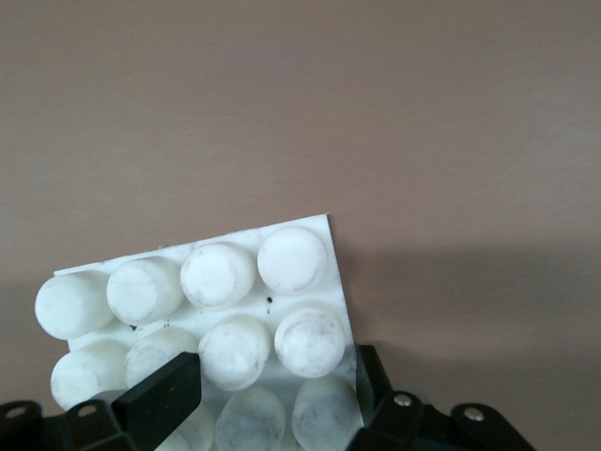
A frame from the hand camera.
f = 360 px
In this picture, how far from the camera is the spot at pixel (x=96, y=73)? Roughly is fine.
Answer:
17 cm.
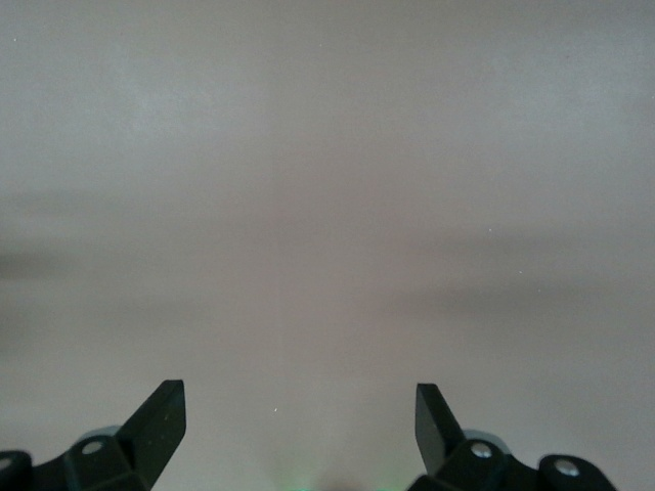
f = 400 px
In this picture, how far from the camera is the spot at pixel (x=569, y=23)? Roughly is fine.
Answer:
50 cm.
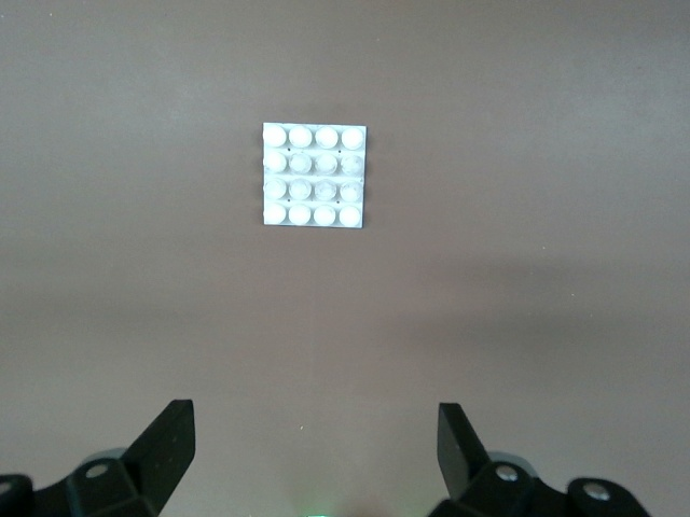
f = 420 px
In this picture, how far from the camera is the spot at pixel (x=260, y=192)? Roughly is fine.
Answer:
54 cm.
